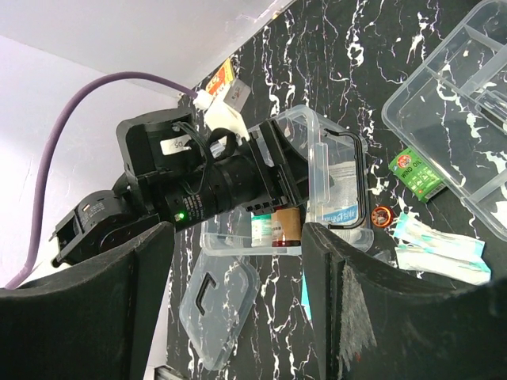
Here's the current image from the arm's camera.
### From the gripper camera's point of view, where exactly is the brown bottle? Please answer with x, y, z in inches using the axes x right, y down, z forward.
1.8, 1.6, 17.7

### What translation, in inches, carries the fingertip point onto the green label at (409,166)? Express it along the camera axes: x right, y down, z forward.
7.1, -1.8, 7.6

